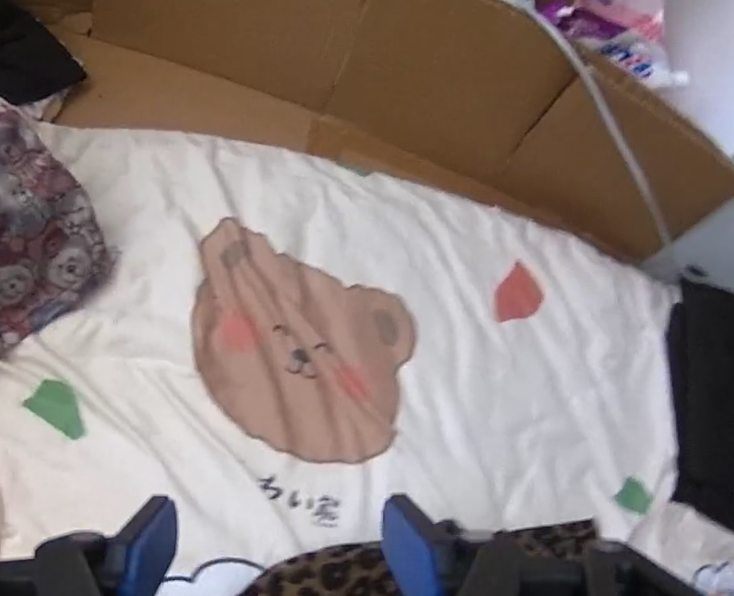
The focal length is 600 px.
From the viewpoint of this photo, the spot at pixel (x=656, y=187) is 23.3 in away.
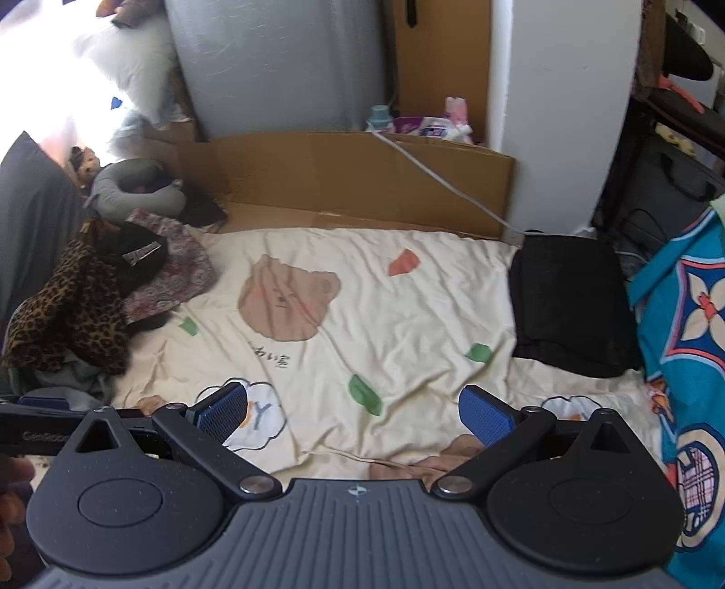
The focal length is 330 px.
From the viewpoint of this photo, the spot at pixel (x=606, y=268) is 21.8 in away.
